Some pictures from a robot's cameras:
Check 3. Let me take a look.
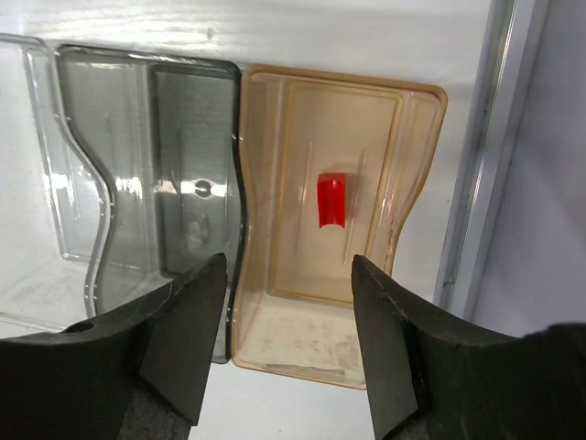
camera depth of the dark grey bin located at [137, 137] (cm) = 23
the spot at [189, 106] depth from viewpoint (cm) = 21
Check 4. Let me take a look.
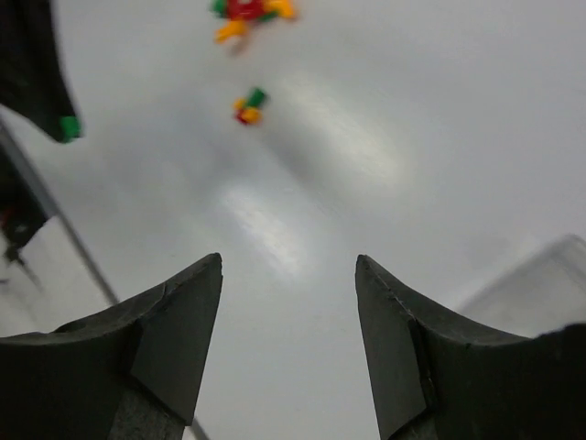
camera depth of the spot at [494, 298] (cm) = 34
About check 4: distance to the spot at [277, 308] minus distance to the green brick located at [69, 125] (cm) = 18
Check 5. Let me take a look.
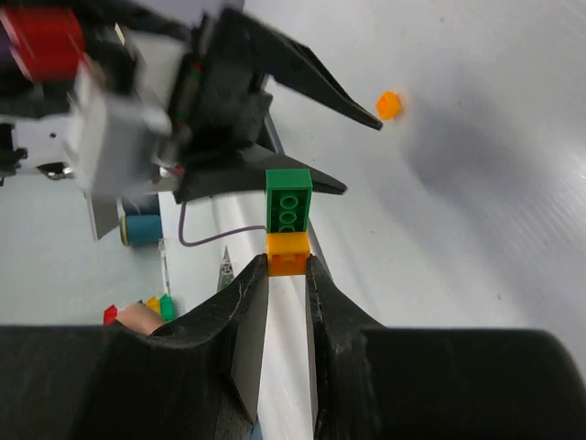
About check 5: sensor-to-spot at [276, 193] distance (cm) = 13
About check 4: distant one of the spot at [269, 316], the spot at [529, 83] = spot at [269, 316]
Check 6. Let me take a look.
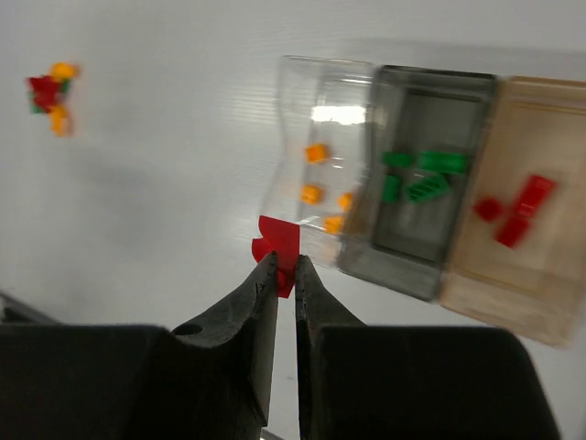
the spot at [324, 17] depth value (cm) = 33
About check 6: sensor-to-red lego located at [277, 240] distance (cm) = 15
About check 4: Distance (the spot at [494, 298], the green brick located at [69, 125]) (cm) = 38
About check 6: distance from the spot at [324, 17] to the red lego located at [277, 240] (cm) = 26
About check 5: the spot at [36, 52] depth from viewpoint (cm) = 18
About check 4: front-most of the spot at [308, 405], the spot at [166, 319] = spot at [166, 319]
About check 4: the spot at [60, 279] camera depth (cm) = 53
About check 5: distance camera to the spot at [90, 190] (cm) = 13
